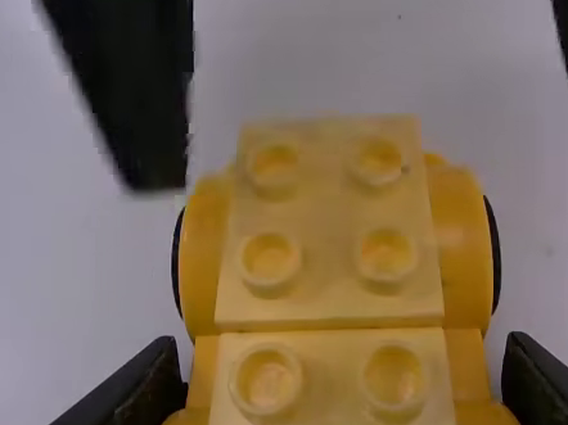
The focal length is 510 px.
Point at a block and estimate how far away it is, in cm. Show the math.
Location: (352, 405)
Edge pixels: (211, 405), (452, 405)
Size in pixels = 452 − 211 = 241 px
Real size ≈ 3.1 cm
Distance = focal length × real size / size in pixels = 510 × 3.1 / 241 = 6.6 cm
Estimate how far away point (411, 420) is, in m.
0.062
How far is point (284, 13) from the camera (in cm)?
18.0
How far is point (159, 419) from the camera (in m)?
0.064
